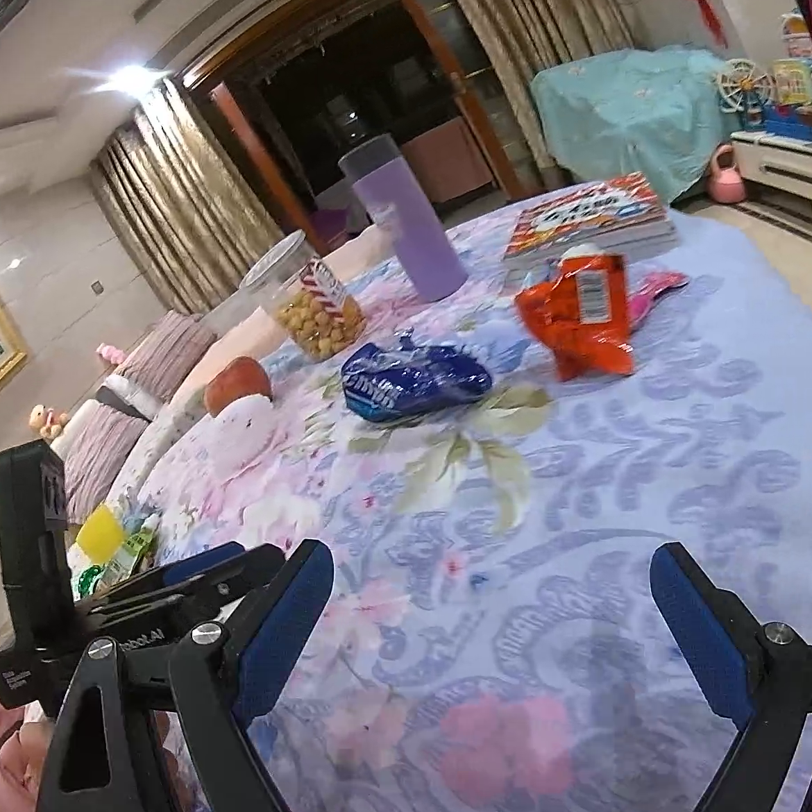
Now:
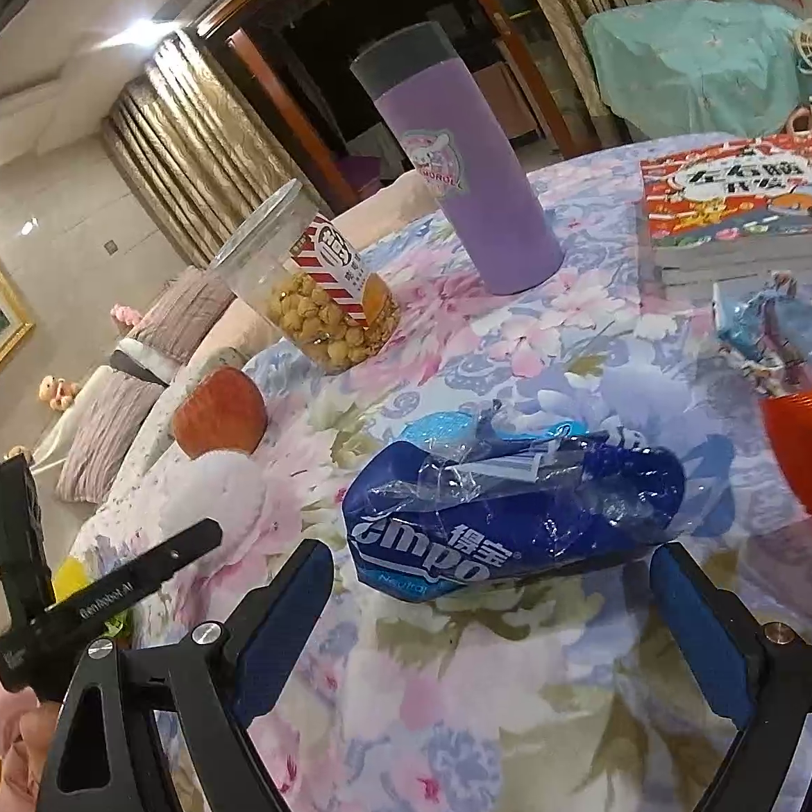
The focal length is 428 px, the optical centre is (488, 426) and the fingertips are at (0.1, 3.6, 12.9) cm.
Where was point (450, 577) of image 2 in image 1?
[380, 406]
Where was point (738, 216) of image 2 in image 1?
[558, 235]
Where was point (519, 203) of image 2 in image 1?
[440, 245]
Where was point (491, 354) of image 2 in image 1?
[419, 331]
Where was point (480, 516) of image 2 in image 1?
[392, 376]
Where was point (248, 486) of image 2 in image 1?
[266, 420]
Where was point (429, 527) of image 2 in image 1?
[372, 379]
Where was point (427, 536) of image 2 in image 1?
[371, 384]
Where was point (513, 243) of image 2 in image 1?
[436, 269]
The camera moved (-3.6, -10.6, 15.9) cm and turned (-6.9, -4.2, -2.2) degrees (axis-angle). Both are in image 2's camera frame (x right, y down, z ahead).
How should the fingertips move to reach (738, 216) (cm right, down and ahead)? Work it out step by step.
Same point in image 1: (558, 235)
Lens distortion: too large to triangulate
Depth by eye ~ 18.3 cm
Right of the camera ~ 13.5 cm
Down from the camera ~ -11.5 cm
Offset = (right, down, depth) - fingertips = (13.5, -11.5, 18.3) - (0.1, 3.6, 12.9) = (13.4, -15.1, 5.4) cm
Between the fingers? no
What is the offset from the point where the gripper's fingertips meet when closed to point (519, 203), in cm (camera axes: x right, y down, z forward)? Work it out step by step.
Same point in image 1: (440, 245)
Lens distortion: too large to triangulate
Depth by eye ~ 25.0 cm
Right of the camera ~ 2.0 cm
Down from the camera ~ -14.5 cm
Offset = (right, down, depth) - fingertips = (2.0, -14.5, 25.0) - (0.1, 3.6, 12.9) = (1.9, -18.1, 12.1) cm
Between the fingers? no
